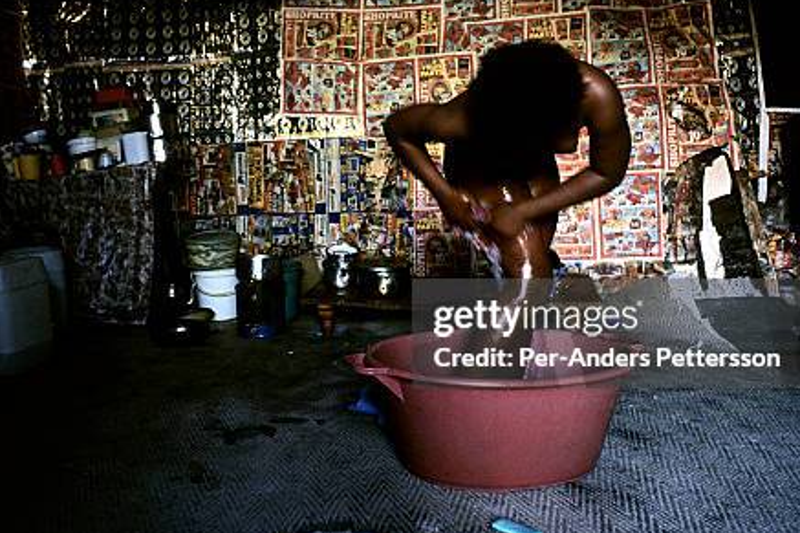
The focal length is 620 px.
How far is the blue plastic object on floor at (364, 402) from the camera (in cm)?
256.9
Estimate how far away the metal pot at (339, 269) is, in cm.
466.0
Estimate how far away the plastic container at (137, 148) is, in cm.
460.9
